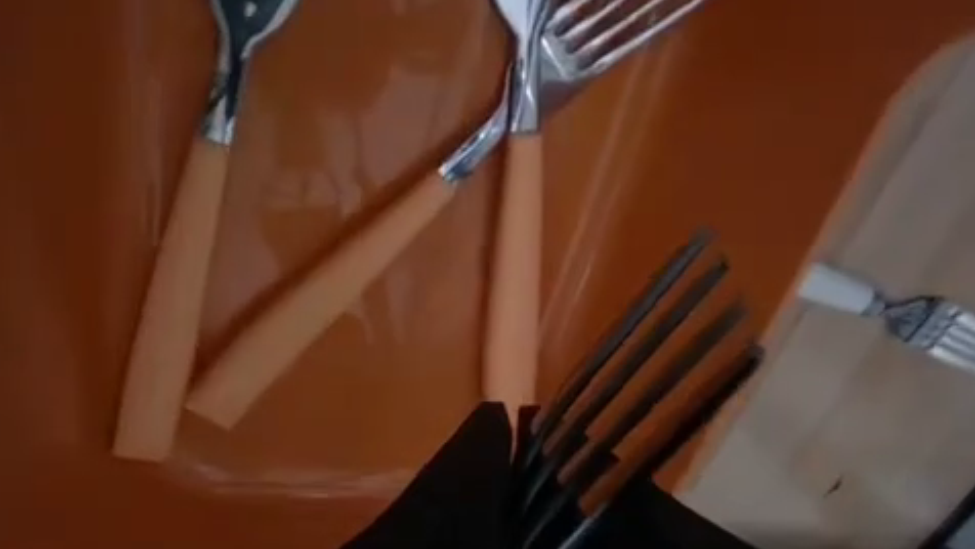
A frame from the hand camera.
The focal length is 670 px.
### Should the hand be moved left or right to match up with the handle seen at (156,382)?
left

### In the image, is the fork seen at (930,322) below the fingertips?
no

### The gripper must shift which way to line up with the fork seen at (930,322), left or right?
right

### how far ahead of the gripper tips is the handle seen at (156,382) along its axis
approx. 8.7 cm

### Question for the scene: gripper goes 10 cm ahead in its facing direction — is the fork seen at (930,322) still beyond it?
yes

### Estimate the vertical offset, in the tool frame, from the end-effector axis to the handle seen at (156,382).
down by 2.9 cm

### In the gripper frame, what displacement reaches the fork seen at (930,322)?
right by 20.0 cm, down by 4.4 cm, forward by 18.4 cm

